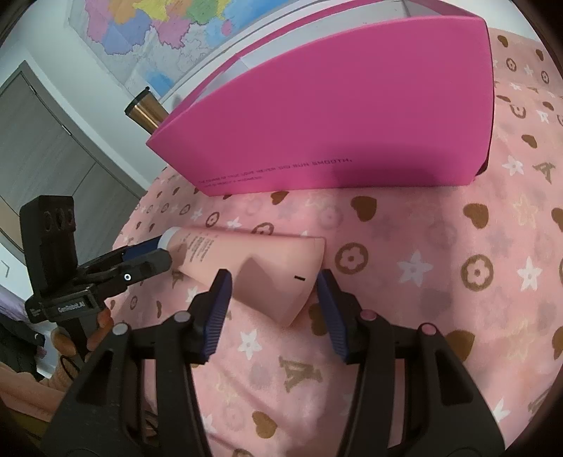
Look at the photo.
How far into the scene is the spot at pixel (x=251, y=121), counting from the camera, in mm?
129 millimeters

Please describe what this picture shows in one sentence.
A black robotic gripper is positioned before a pink cup lying on its side on a patterned pink tablecloth, with an open magenta box behind it.

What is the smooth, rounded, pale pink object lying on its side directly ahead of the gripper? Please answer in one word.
Cup

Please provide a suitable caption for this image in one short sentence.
A gripper approaches a pink cup beside a magenta box.

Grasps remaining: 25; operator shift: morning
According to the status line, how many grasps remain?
There are 25 grasps remaining.

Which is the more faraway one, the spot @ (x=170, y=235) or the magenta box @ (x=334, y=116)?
the spot @ (x=170, y=235)

